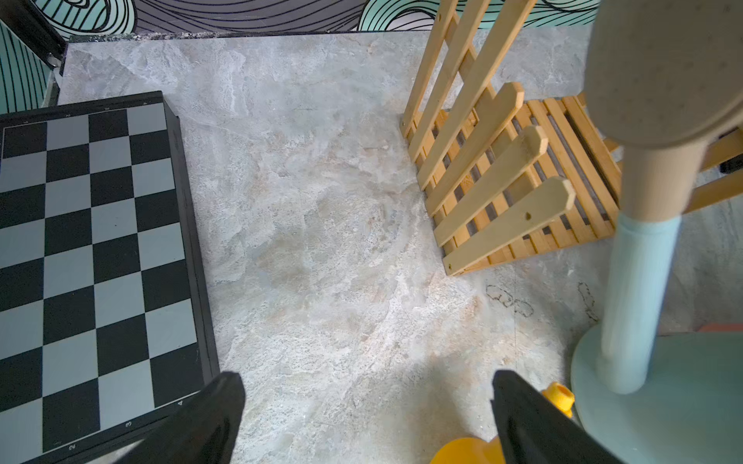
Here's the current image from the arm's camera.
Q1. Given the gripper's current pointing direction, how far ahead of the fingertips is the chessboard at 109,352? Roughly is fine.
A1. Looking down the gripper's axis, the fingertips are behind the chessboard at 109,352 by 8cm.

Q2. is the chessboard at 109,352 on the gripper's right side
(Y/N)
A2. N

